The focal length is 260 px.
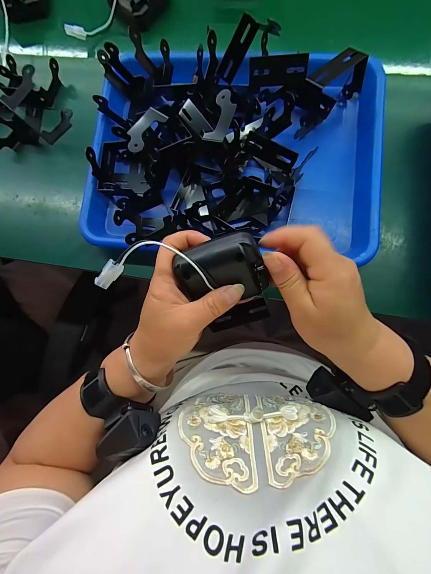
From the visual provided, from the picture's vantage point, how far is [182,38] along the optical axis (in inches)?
15.02

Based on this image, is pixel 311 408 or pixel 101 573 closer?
pixel 101 573

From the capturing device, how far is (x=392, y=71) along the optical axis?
13.33 inches

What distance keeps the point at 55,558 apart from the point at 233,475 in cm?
11.6

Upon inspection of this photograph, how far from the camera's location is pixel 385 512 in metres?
0.17

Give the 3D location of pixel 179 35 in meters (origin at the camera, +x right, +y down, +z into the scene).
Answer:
(-0.052, -0.362, 0.381)

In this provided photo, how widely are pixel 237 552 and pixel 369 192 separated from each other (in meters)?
0.33

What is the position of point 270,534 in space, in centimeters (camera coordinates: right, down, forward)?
(3.2, 14.6, 15.6)

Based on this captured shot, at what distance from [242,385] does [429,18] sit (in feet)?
2.23

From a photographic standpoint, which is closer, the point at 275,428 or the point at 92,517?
the point at 92,517

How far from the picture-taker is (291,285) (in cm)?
20.1

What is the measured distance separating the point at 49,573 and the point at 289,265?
0.24m

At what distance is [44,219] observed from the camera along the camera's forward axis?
34.2 centimetres

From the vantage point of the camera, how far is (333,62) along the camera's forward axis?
0.28m

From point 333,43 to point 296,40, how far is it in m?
0.08

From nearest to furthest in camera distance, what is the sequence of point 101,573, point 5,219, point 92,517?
point 101,573, point 92,517, point 5,219

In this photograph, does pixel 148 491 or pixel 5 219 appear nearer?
pixel 148 491

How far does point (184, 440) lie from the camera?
0.21 m

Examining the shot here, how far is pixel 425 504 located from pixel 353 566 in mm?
63

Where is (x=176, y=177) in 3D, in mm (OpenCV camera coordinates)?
(-48, -133, 322)

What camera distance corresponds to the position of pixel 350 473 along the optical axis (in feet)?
0.62

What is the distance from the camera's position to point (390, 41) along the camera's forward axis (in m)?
0.50

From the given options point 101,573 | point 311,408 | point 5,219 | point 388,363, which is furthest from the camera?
point 5,219
